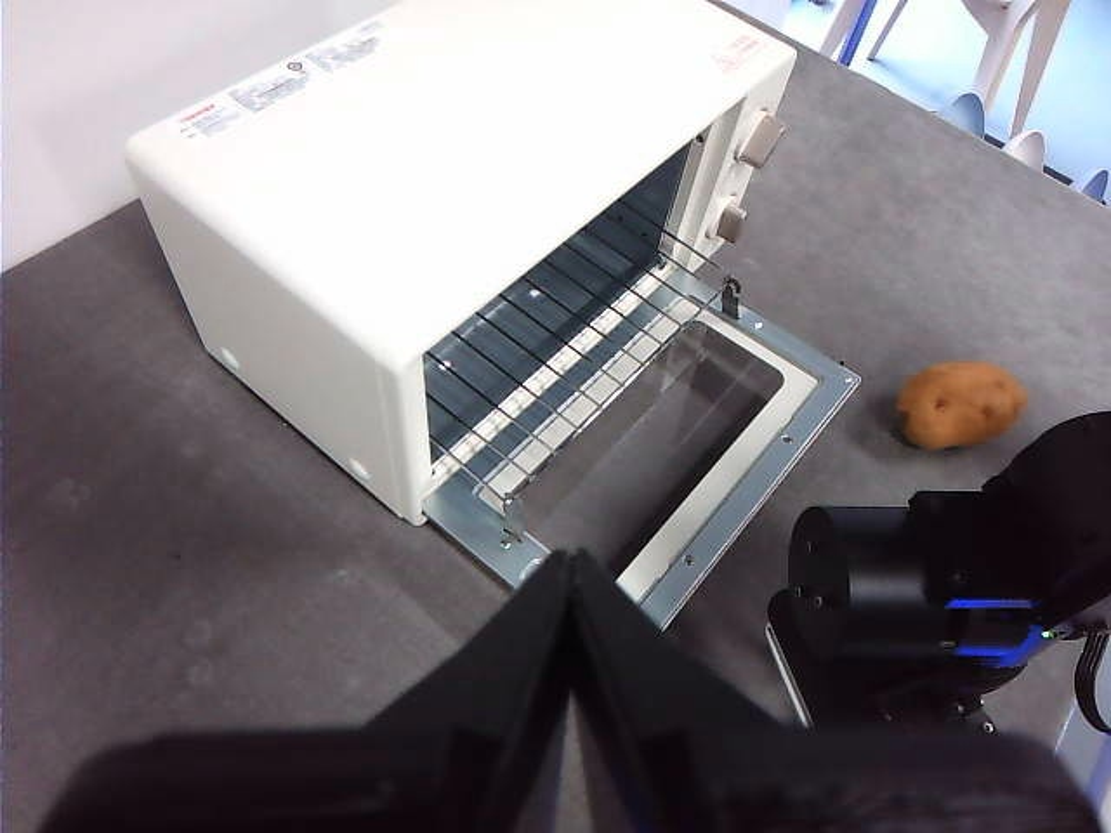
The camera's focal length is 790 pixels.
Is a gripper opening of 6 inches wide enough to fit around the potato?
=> yes
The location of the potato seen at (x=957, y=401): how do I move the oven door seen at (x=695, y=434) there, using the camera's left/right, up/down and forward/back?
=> right: 7.2 inches, then up: 1.0 inches, then back: 0.9 inches
